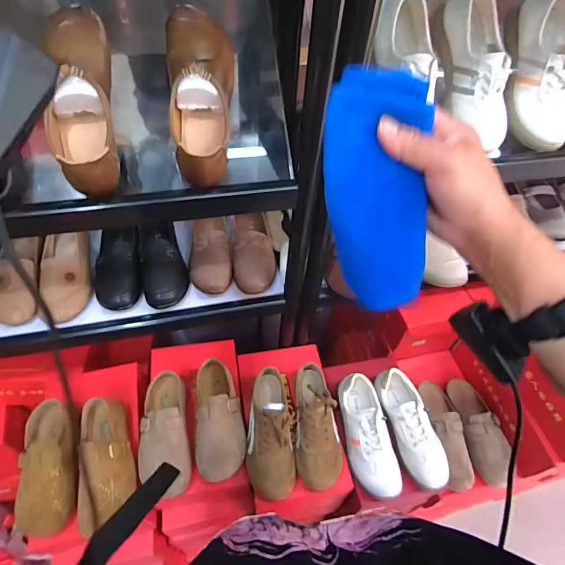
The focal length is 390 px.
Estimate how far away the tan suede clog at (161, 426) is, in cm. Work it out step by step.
Opposite edges: (165, 371), (165, 497)
Physical size across the view: about 23.1 cm
Apparent size = 497 - 371 = 126 px
Depth = focal length * physical size / apparent size = 390 * 23.1 / 126 = 71.5 cm
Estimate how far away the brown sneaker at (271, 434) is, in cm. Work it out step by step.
Opposite edges: (261, 371), (274, 501)
Physical size across the view: about 24.5 cm
Apparent size = sqrt((274 - 261)^2 + (501 - 371)^2) = 131 px
Depth = focal length * physical size / apparent size = 390 * 24.5 / 131 = 72.9 cm
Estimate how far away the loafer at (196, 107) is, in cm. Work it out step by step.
Opposite edges: (200, 10), (200, 188)
Physical size across the view: about 23.2 cm
Apparent size = 188 - 10 = 178 px
Depth = focal length * physical size / apparent size = 390 * 23.2 / 178 = 50.8 cm
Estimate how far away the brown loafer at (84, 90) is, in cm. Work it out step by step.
Opposite edges: (72, 6), (87, 196)
Physical size across the view: about 23.9 cm
Apparent size = sqrt((87 - 72)^2 + (196 - 6)^2) = 191 px
Depth = focal length * physical size / apparent size = 390 * 23.9 / 191 = 48.8 cm
